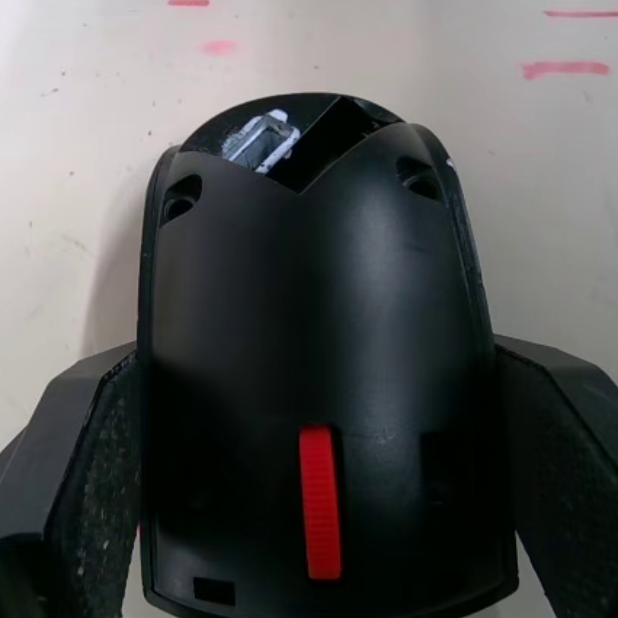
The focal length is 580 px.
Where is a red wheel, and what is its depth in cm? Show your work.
Position in the image: (323, 500)
Edges: (315, 426), (325, 579)
Span in the image = √((325 - 315)² + (579 - 426)²) = 153 px
Actual span ≈ 1.9 cm
Depth = focal length · actual span / span in the image = 580 · 1.9 / 153 = 7.2 cm
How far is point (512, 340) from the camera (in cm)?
9.1
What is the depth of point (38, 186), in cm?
13.3
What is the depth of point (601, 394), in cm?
6.8
